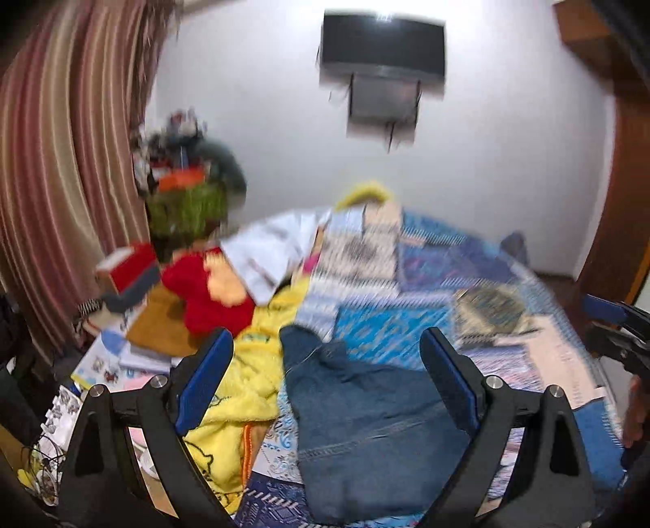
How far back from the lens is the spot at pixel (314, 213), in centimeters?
90.3 cm
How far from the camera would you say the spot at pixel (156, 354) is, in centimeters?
49.5 cm
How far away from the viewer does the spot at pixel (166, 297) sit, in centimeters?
61.3 cm
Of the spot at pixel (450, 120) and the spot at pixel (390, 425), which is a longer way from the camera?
The spot at pixel (450, 120)
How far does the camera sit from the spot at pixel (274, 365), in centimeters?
37.7 cm
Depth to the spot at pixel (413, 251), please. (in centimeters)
75.4 cm
